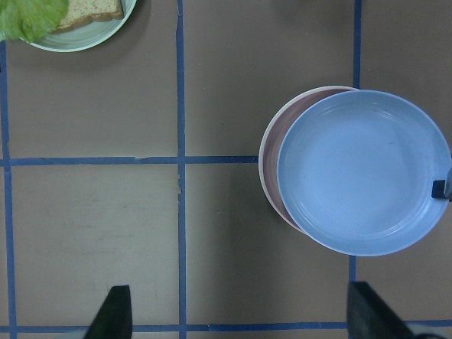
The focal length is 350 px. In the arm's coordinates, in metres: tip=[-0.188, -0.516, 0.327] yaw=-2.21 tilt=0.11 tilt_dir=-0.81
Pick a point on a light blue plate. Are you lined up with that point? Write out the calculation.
Light blue plate: at (362, 157)
Spot straight below the gripper: (216, 203)
Error right in the image ≈ 0.185 m
Error up in the image ≈ 0.061 m
Image right, in the arm's axes = (cos(yaw), sin(yaw)) = (cos(-2.21), sin(-2.21)) = (-0.597, -0.803)
Image up, in the arm's axes = (-sin(yaw), cos(yaw)) = (0.803, -0.597)
Move = error right * image right + error up * image up = 0.185 * (-0.597, -0.803) + 0.061 * (0.803, -0.597) = (-0.061, -0.185) m
Goal = tip + move = (-0.188, -0.516) + (-0.061, -0.185) = (-0.249, -0.701) m
Distance to move = sqrt((-0.061)^2 + (-0.185)^2) = 0.195 m
Lined up (within 0.02 m)? 0.195 >= 0.02, so no
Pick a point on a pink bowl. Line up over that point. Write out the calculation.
Pink bowl: at (297, 105)
Spot straight below the gripper: (216, 203)
Error right in the image ≈ 0.108 m
Error up in the image ≈ 0.130 m
Image right, in the arm's axes = (cos(yaw), sin(yaw)) = (cos(-2.21), sin(-2.21)) = (-0.597, -0.803)
Image up, in the arm's axes = (-sin(yaw), cos(yaw)) = (0.803, -0.597)
Move = error right * image right + error up * image up = 0.108 * (-0.597, -0.803) + 0.130 * (0.803, -0.597) = (0.040, -0.164) m
Goal = tip + move = (-0.188, -0.516) + (0.040, -0.164) = (-0.148, -0.680) m
Distance to move = sqrt(0.040^2 + (-0.164)^2) = 0.169 m
Lined up already (within 0.02 m)? 0.169 >= 0.02, so no
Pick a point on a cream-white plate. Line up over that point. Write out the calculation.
Cream-white plate: at (89, 36)
Spot straight below the gripper: (216, 203)
Error right in the image ≈ -0.167 m
Error up in the image ≈ 0.228 m
Image right, in the arm's axes = (cos(yaw), sin(yaw)) = (cos(-2.21), sin(-2.21)) = (-0.597, -0.803)
Image up, in the arm's axes = (-sin(yaw), cos(yaw)) = (0.803, -0.597)
Move = error right * image right + error up * image up = -0.167 * (-0.597, -0.803) + 0.228 * (0.803, -0.597) = (0.283, -0.002) m
Goal = tip + move = (-0.188, -0.516) + (0.283, -0.002) = (0.095, -0.518) m
Distance to move = sqrt(0.283^2 + (-0.002)^2) = 0.283 m
Lined up already (within 0.02 m)? 0.283 >= 0.02, so no
